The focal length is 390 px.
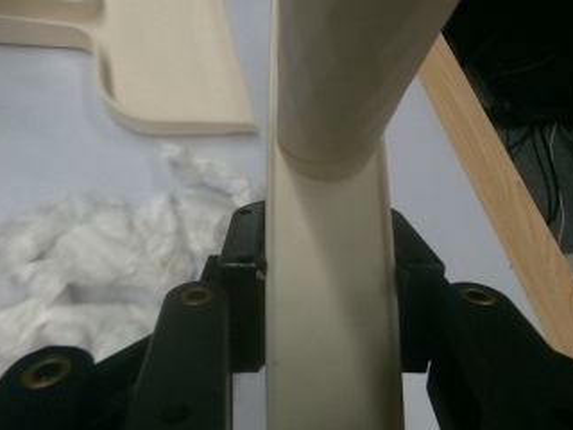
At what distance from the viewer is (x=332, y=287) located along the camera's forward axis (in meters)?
0.082

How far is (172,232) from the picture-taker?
21.4cm

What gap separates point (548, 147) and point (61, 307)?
6.006ft

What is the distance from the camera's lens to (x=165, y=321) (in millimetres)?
66

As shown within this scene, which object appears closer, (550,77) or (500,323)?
(500,323)

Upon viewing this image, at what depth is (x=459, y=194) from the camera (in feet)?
1.064

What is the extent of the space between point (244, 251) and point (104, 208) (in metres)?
0.164

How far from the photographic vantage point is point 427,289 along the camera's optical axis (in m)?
0.079

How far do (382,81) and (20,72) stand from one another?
262mm

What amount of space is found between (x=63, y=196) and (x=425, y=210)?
250 mm

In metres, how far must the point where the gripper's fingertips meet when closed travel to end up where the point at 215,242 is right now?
0.118

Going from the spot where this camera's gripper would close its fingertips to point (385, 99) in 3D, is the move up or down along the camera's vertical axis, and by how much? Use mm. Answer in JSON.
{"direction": "up", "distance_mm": 28}

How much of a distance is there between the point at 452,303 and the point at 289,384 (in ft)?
0.112

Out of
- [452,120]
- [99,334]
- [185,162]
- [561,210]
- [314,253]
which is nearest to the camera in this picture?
[314,253]

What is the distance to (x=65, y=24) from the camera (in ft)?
0.805

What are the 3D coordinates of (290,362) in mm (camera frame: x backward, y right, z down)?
(-77, 1, 29)

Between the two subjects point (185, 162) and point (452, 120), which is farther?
point (452, 120)

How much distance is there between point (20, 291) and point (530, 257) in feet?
1.272

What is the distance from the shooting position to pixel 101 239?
0.207 metres

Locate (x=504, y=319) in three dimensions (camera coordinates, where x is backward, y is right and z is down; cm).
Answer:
(-6.7, 3.7, 1.8)

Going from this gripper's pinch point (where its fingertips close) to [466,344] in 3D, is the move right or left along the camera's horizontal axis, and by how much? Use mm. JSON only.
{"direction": "right", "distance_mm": 23}

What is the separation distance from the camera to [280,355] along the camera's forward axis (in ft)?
0.254

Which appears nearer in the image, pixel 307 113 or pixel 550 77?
pixel 307 113

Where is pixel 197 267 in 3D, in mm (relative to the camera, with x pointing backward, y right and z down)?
(-210, -48, 29)

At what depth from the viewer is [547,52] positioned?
4.137 ft

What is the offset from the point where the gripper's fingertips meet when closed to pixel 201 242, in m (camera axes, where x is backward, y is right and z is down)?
(-0.105, -0.054, 0.007)

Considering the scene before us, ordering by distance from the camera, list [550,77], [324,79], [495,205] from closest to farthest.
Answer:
1. [324,79]
2. [495,205]
3. [550,77]
